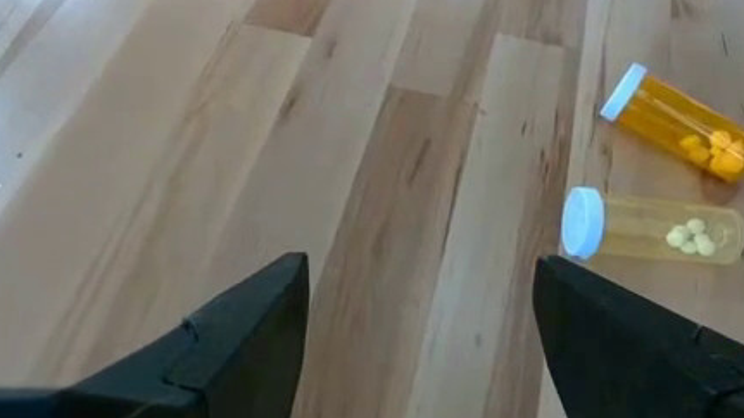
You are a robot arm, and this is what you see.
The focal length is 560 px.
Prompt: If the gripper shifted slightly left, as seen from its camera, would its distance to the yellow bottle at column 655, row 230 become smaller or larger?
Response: larger

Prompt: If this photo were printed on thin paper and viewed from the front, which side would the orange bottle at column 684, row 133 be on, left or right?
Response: right

